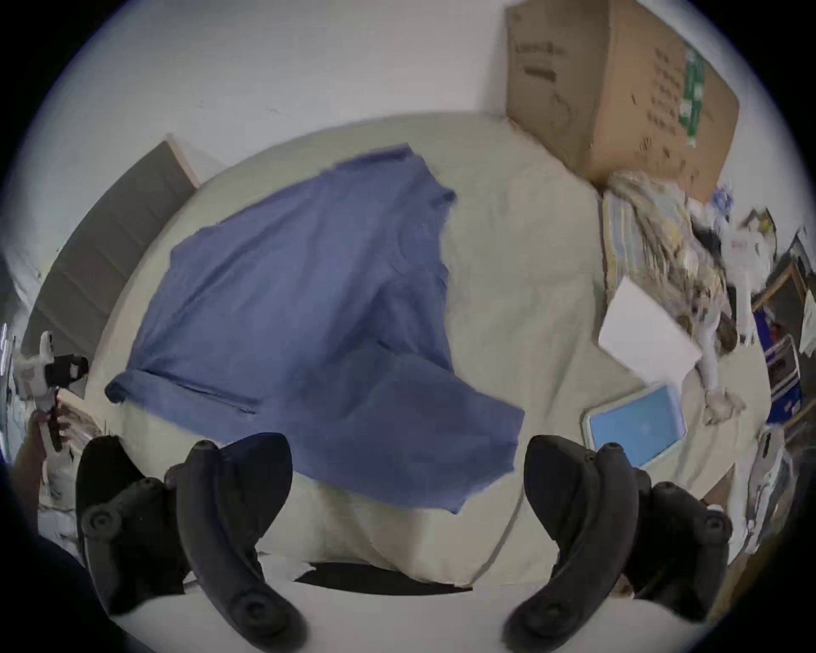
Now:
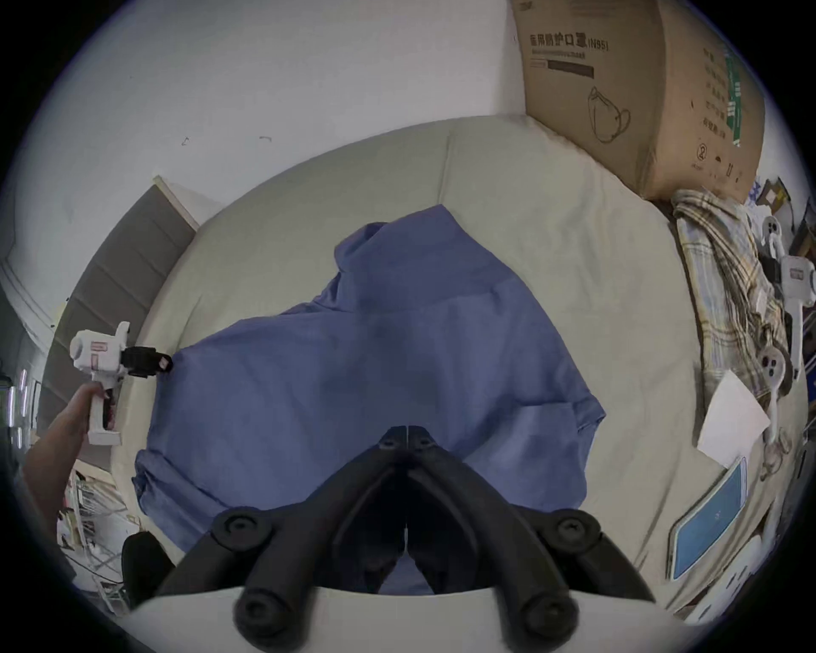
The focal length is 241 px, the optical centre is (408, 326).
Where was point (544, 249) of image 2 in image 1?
[468, 194]
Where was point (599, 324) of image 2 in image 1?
[497, 236]
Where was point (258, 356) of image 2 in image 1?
[253, 249]
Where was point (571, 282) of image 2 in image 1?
[482, 212]
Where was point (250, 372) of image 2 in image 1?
[246, 258]
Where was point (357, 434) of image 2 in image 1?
[313, 285]
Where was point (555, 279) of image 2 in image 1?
[470, 210]
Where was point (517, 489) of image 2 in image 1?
[417, 320]
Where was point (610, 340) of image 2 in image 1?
[505, 245]
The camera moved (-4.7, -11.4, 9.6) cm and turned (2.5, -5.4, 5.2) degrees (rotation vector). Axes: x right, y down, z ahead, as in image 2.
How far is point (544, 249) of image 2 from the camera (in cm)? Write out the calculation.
Match in image 1: (468, 194)
Lens distortion: too large to triangulate
Estimated depth ≈ 23.7 cm
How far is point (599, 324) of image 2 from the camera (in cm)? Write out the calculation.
Match in image 1: (497, 236)
Lens distortion: too large to triangulate
Estimated depth ≈ 18.0 cm
